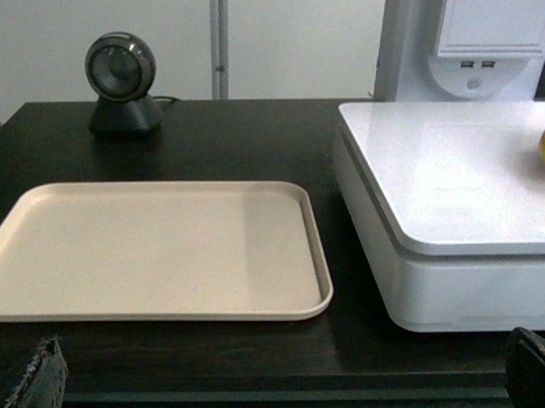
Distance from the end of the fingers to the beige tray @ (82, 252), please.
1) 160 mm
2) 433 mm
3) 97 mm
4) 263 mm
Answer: 2
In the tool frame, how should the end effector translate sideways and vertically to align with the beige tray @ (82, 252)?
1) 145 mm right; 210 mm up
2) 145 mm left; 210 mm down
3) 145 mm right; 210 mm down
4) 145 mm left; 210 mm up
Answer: 2
